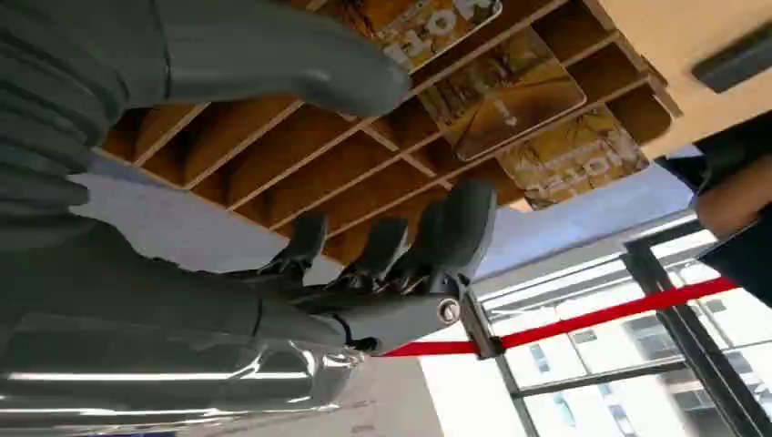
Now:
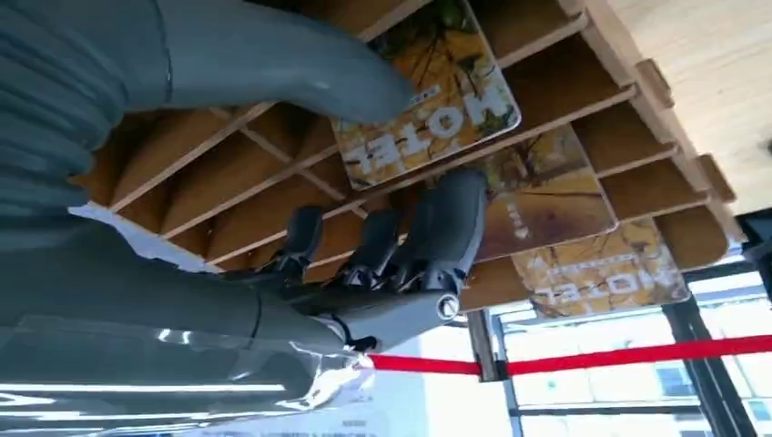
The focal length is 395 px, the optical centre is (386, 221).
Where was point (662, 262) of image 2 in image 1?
[624, 141]
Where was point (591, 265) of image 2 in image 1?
[568, 156]
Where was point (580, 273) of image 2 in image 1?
[561, 165]
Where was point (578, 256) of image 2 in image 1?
[556, 151]
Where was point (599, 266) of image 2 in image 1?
[575, 155]
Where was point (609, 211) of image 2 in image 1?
[577, 87]
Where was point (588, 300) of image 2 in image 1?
[572, 186]
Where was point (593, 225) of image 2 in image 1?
[567, 102]
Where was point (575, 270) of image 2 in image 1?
[557, 163]
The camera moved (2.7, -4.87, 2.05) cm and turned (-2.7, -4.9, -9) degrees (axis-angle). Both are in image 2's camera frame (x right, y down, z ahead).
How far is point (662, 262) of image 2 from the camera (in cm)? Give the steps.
Same point in image 1: (624, 141)
Lens distortion: small
With the camera's turn undone = (624, 141) rotated by (2.7, 4.9, 9) degrees = (687, 160)
Disparity in y = 160 - 262 = -102 px
Pixels from centre = 160 - 221 = -61 px
Depth = (focal length · move down - pixels from centre · move ahead) / disparity = (395 · (-4.87) - (-61) · 2.05) / (-102) = (-1923.65 - (-125.05)) / (-102) = -1798.6 / (-102) = 17.6 cm
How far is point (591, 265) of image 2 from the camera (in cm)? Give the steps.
Same point in image 1: (568, 156)
Lens distortion: small
With the camera's turn undone = (568, 156) rotated by (2.7, 4.9, 9) degrees = (622, 167)
Disparity in y = 167 - 265 = -98 px
Pixels from centre = 167 - 221 = -54 px
Depth = (focal length · move down - pixels from centre · move ahead) / disparity = (395 · (-4.87) - (-54) · 2.05) / (-98) = (-1923.65 - (-110.7)) / (-98) = -1812.95 / (-98) = 18.5 cm
